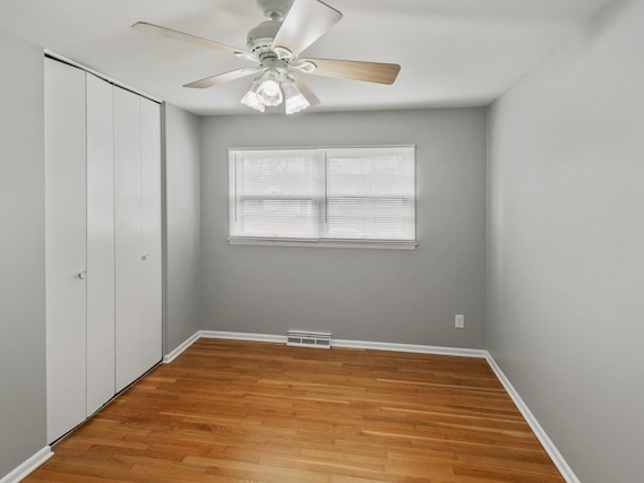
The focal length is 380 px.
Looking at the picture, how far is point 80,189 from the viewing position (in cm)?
247

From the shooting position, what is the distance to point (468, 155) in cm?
359

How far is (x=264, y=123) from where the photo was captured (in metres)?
3.92

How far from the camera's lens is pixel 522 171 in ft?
8.82

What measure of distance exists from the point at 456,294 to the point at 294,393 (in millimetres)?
1801

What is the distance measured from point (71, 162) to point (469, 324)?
11.5ft

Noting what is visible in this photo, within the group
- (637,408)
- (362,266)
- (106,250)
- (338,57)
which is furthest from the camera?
(362,266)

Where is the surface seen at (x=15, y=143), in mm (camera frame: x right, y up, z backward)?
(-1613, 518, -2016)

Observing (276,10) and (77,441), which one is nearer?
(276,10)

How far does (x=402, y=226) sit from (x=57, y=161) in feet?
9.19

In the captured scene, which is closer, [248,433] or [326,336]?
[248,433]

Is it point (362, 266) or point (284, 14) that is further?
point (362, 266)

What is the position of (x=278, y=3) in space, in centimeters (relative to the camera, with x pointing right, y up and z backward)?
(-18, 102, -163)

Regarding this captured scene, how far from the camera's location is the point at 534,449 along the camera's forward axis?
7.44ft

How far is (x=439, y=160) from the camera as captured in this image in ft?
11.9

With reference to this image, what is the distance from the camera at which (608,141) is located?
168 cm

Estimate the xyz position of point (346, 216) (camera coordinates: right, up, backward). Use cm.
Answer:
(25, 25, -383)

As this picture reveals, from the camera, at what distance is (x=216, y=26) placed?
6.26 feet

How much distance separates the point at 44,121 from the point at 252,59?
1373 mm

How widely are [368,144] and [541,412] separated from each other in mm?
2603

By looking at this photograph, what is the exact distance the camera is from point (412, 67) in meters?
2.50

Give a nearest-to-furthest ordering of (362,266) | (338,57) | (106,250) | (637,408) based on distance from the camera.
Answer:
(637,408) → (338,57) → (106,250) → (362,266)

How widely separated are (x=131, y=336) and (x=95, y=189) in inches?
47.4
